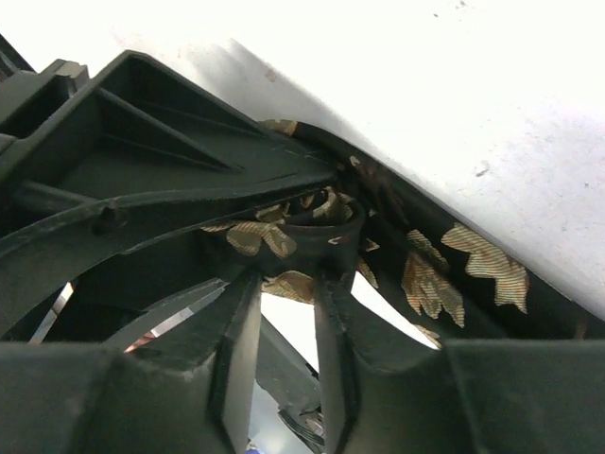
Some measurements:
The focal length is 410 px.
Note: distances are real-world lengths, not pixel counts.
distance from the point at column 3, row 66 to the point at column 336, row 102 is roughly 0.425 m
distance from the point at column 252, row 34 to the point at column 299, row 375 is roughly 0.272 m
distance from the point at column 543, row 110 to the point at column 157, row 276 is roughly 0.127 m
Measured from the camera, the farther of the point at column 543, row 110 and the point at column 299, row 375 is the point at column 299, row 375.
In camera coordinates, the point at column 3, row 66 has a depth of 0.400 m.
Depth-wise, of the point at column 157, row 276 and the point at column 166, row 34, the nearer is the point at column 157, row 276.
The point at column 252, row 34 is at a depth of 0.144 m.
